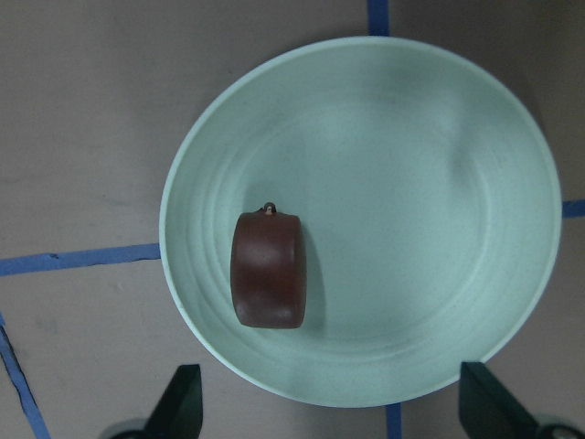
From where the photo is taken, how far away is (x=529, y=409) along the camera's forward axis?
279 millimetres

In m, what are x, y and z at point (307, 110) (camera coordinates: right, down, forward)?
(0.005, -0.053, 0.208)

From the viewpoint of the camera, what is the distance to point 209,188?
8.55 inches

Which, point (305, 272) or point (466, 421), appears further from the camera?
point (305, 272)

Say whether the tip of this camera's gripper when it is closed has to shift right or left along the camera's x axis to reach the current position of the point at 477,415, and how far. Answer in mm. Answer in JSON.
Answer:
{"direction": "right", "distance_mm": 45}

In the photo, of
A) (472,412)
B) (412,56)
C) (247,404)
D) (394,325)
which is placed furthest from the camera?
(247,404)

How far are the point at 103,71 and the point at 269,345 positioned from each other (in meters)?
0.17

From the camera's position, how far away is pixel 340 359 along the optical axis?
0.26 meters

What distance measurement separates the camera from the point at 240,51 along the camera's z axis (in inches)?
8.03

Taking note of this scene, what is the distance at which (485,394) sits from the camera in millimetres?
125

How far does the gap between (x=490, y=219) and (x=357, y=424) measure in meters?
0.16

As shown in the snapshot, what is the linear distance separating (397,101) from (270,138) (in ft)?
0.21

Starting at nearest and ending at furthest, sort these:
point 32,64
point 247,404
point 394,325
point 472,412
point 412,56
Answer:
point 472,412 < point 412,56 < point 32,64 < point 394,325 < point 247,404

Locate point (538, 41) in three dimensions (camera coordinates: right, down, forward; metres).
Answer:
(0.116, -0.085, 0.202)

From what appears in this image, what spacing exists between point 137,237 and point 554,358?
26.5cm

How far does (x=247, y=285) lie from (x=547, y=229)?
0.497 feet

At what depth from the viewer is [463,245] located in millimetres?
236

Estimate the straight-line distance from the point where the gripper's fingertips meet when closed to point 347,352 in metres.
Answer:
0.10

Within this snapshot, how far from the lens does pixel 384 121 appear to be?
8.31 inches

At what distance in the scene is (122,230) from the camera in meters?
0.24

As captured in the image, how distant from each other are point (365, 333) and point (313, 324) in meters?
0.03

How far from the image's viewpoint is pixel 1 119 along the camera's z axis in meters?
0.22

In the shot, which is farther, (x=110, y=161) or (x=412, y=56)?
(x=110, y=161)

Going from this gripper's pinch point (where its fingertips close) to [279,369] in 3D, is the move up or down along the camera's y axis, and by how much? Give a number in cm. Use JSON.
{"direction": "down", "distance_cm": 3.0}

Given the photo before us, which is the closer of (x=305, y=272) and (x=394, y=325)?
(x=305, y=272)

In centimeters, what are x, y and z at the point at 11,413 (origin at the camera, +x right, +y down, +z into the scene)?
(-19.3, 13.2, 28.4)

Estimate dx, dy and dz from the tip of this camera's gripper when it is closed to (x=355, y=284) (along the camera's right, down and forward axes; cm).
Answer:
(2.2, -2.0, 8.5)
